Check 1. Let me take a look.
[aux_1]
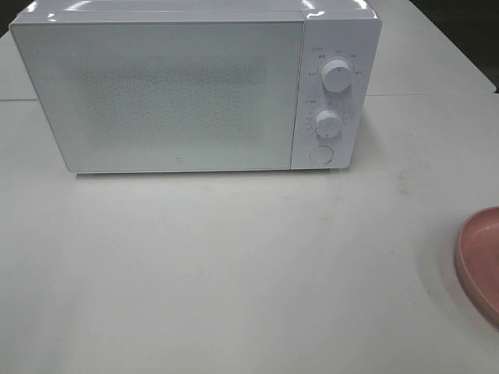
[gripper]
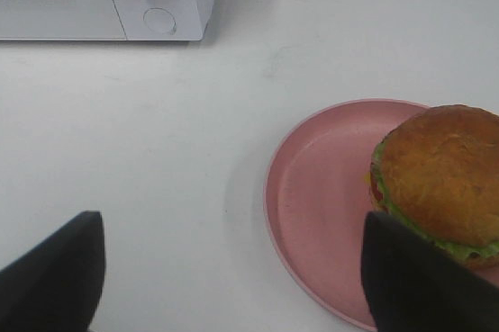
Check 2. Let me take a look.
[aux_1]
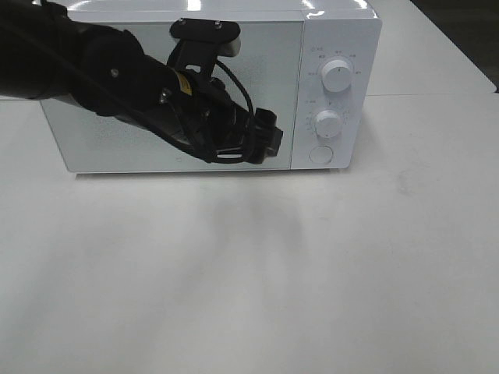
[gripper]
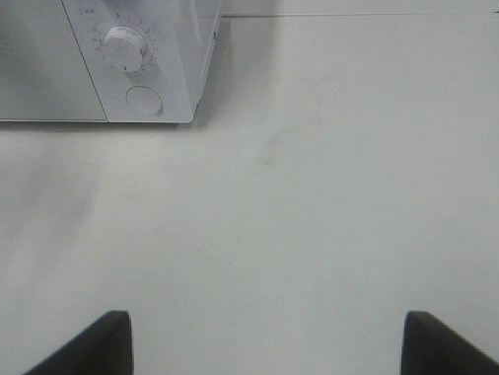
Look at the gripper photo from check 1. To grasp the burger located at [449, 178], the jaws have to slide right.
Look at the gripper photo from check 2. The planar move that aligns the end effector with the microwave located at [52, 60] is 19.6 centimetres to the left and 4.4 centimetres up.
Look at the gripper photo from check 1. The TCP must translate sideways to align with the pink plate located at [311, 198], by 7.3 centimetres to the right.
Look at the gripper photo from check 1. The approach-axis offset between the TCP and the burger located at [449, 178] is 14.7 centimetres.
